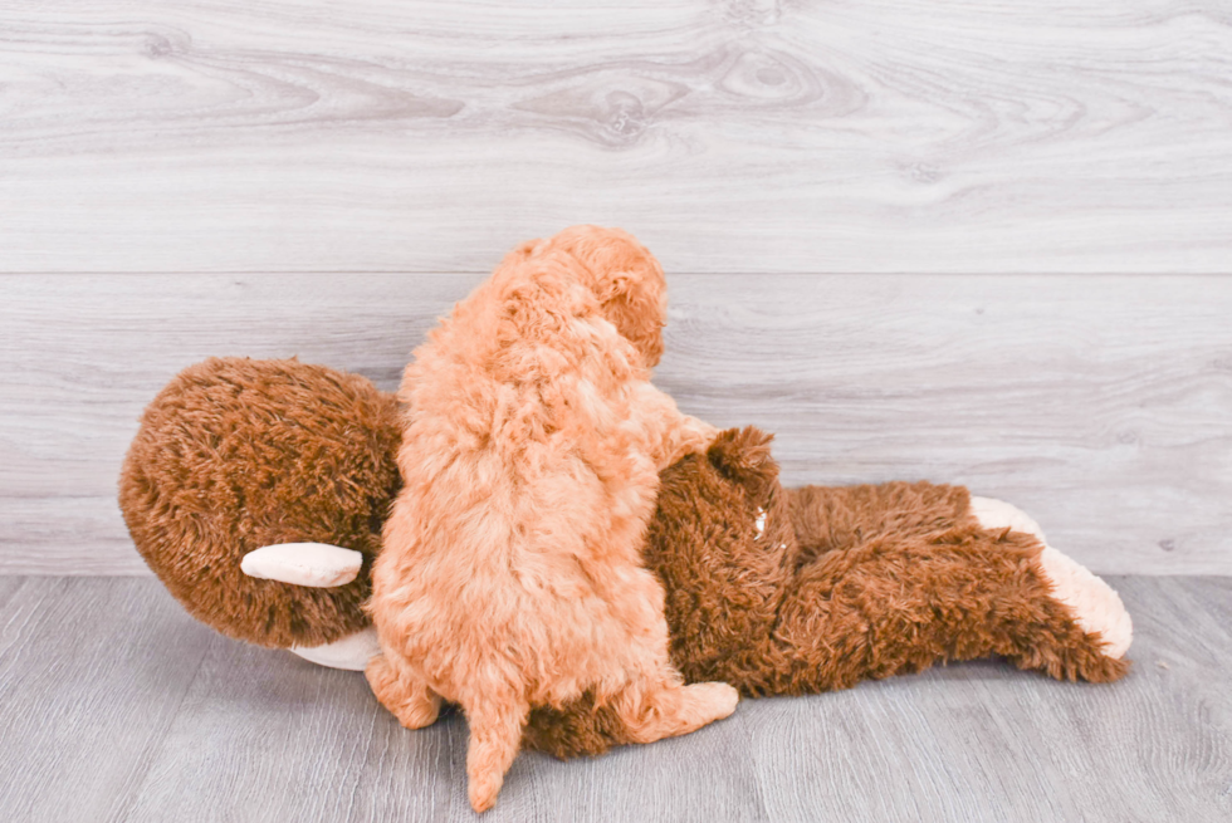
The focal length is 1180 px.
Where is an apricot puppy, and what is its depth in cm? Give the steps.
Position in the image: (538, 508)
Edge pixels: (483, 809), (563, 231)
Apparent span = sqrt((563 - 483)^2 + (809 - 231)^2) = 584 px
Physical span ≈ 32.0 cm
Distance = focal length * physical span / apparent span = 1180 * 32.0 / 584 = 64.7 cm
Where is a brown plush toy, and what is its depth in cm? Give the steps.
Position in the image: (700, 548)
Edge pixels: (120, 488), (1130, 631)
Apparent span = sqrt((1130 - 120)^2 + (631 - 488)^2) = 1020 px
Physical span ≈ 61.6 cm
Distance = focal length * physical span / apparent span = 1180 * 61.6 / 1020 = 71.3 cm
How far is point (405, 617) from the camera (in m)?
0.645
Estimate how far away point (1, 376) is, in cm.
82.2
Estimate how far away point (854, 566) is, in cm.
73.8
